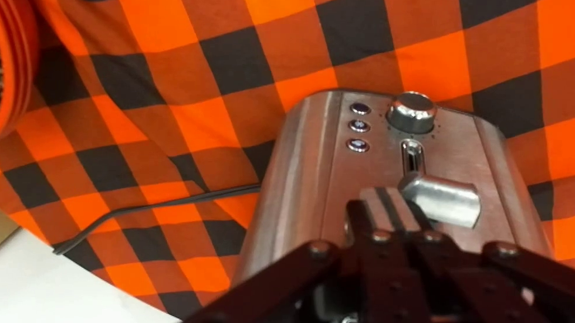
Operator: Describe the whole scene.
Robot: A silver toaster with a round dial, a lever and three small buttons sits on an orange and black checked cloth. A black gripper reaches in from the bottom, and a dark cord lies on the cloth to the left. Part of an orange rounded object shows at the upper left edge, with a white surface at the lower left.
Operator: am i right that the toaster seen at x=305, y=175 is further from camera than pixel x=497, y=21
Robot: No.
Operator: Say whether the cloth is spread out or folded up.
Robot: Spread out
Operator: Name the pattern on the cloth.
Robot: Orange and black checks
Operator: Give me the range from the camera to pixel x=40, y=316. I need it in millimetres.
Robot: ~725 millimetres.
